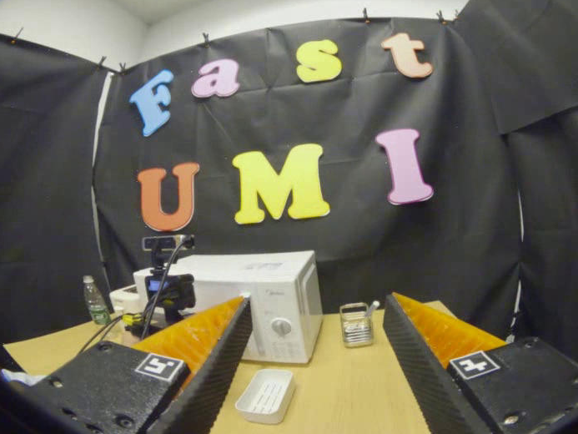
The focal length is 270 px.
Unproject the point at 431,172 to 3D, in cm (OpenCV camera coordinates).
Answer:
(50.4, -17.1, 84.3)

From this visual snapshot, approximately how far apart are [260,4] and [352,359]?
2393 mm

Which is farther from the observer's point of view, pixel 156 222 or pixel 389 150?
pixel 156 222

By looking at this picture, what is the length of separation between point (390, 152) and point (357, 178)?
0.162 metres

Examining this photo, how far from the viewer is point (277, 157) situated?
0.984m

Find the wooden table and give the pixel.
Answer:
[346,406]

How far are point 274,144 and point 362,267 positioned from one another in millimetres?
603

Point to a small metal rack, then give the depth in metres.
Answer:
(357, 326), 0.581 metres

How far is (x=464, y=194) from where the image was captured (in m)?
0.811

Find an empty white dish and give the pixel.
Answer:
(265,396)

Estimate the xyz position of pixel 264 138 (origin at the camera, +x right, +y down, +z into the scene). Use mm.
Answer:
(-97, -342, 994)

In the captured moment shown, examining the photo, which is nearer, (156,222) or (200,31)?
(156,222)

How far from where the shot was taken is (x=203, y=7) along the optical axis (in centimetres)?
155.2

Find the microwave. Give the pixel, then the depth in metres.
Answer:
[271, 298], 0.496 metres

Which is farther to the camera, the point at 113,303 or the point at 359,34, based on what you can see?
the point at 359,34

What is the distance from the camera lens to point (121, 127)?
1046 millimetres

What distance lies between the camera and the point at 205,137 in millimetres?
1026

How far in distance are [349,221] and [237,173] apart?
47.1cm

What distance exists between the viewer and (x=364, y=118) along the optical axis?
2.983 feet

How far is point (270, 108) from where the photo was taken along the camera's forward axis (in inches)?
39.08

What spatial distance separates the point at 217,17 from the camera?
59.02 inches
